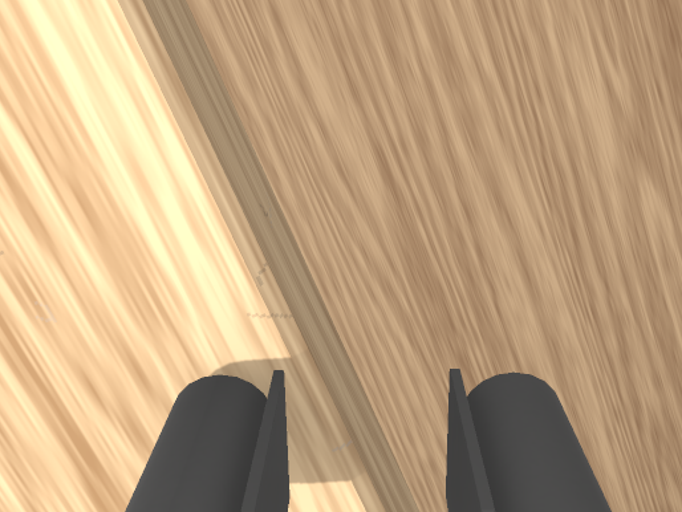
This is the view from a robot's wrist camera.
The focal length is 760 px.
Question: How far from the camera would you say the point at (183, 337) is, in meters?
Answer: 0.09 meters

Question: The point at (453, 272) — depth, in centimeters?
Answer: 79 centimeters

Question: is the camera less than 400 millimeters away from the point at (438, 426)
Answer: no

